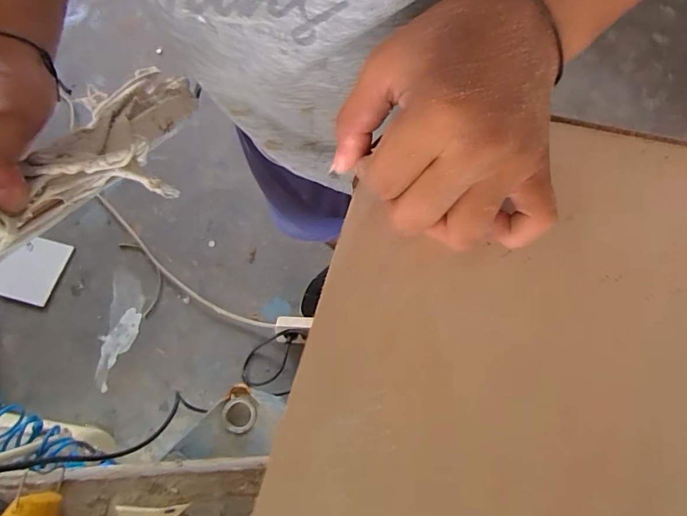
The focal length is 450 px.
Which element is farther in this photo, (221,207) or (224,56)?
(221,207)

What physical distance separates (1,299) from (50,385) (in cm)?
30.2

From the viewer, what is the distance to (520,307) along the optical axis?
8.50 inches

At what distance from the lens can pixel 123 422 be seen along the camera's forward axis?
3.812 feet

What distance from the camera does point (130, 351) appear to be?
1234 millimetres

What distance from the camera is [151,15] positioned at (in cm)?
164.9

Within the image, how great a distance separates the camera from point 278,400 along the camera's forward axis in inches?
45.40

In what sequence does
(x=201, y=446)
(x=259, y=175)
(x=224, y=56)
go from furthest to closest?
(x=201, y=446) > (x=259, y=175) > (x=224, y=56)

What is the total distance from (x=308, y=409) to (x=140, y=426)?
1139mm

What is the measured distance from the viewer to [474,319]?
21.5 centimetres

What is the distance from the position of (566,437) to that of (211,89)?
0.298 metres

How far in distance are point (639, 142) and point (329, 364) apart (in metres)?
0.201

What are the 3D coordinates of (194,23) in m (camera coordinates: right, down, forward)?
(-0.088, -0.139, 0.265)

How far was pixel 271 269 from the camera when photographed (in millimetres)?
1285

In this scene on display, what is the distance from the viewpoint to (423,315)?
0.704ft

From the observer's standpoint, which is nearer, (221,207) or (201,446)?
(201,446)

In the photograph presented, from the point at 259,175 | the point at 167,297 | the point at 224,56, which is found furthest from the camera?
the point at 167,297

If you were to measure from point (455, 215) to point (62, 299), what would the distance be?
4.586 ft

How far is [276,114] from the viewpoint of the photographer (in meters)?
0.308

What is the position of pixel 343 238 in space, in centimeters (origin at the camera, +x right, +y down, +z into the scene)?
(0.0, -1.0, 23.0)

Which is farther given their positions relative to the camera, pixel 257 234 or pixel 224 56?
pixel 257 234

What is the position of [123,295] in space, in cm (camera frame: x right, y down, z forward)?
(-62.3, 10.7, 128.8)

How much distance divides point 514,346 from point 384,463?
0.080 metres
